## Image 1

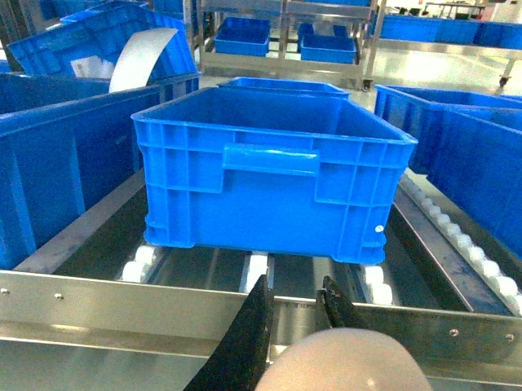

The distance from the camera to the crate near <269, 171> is 13.3 in.
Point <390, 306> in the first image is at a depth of 12.5 in.
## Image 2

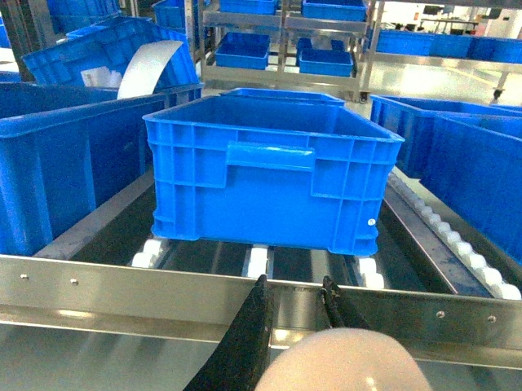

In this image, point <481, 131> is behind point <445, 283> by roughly 7.5 in.
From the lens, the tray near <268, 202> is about 16.2 in away.
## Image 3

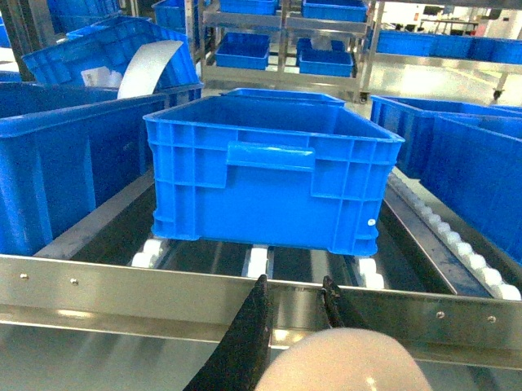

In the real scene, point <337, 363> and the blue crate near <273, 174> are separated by 13.2 in, point to point.
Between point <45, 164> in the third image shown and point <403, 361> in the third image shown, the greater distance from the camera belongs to point <45, 164> in the third image shown.
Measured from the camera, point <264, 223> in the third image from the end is 15.4 in away.
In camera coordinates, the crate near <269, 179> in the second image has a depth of 15.7 in.
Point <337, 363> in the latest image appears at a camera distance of 2.6 in.
